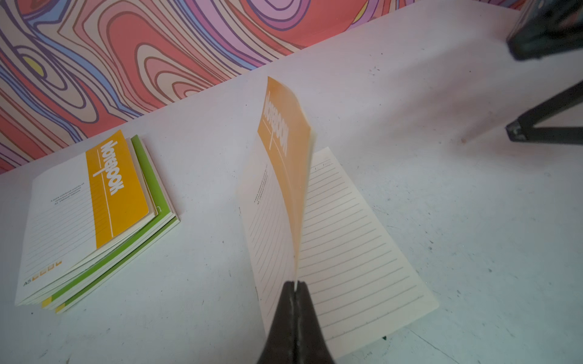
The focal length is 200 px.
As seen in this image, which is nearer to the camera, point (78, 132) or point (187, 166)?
point (187, 166)

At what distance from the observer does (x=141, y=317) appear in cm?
20.8

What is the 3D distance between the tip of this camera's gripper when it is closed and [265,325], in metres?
0.117

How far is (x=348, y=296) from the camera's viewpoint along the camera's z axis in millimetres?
183

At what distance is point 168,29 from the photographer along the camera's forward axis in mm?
405

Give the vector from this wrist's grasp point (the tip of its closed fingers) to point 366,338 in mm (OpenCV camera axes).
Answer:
(60, 70, 70)

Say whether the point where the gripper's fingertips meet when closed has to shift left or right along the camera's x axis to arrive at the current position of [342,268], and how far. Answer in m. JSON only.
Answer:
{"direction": "right", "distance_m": 0.047}

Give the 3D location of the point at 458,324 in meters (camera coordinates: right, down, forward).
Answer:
(0.129, 0.106, 0.159)

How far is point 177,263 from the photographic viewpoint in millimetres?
234

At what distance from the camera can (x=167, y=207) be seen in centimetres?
25.4

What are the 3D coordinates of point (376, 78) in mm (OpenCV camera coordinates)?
(146, -165, 356)

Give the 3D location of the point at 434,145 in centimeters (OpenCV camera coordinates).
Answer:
(17.7, -4.0, 25.5)

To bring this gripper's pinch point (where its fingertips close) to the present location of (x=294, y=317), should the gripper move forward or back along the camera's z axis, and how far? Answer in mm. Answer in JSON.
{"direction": "back", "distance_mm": 24}

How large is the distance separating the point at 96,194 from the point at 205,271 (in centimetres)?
18.7

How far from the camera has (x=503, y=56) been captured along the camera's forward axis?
1.066 ft

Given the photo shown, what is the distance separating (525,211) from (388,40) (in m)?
0.379

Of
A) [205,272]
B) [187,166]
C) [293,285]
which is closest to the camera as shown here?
[293,285]

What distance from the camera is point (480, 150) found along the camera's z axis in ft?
0.784

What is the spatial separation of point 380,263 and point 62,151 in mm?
638

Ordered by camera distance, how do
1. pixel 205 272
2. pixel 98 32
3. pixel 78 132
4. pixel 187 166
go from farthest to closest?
pixel 78 132 > pixel 98 32 > pixel 187 166 > pixel 205 272

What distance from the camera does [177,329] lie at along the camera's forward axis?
195mm

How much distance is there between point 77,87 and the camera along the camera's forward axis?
418mm

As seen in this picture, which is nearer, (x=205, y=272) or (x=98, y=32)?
(x=205, y=272)

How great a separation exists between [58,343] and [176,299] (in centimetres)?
12.7

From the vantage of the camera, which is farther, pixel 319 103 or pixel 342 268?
pixel 319 103

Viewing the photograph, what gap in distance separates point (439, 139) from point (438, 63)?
17.1cm

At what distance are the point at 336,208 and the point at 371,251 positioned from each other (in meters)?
0.055
